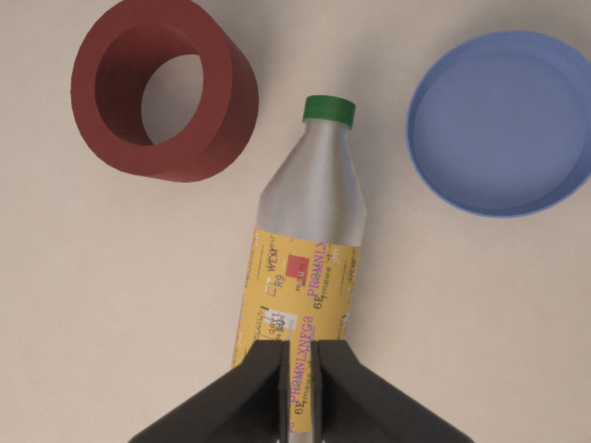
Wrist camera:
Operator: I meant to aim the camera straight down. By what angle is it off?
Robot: 13°
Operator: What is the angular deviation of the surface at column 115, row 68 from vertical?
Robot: 0°
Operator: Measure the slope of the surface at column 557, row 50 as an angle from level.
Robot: 76°
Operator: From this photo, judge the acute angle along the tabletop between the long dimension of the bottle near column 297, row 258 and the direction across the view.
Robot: 80°
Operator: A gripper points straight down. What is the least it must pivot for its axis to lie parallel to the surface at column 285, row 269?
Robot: 86°
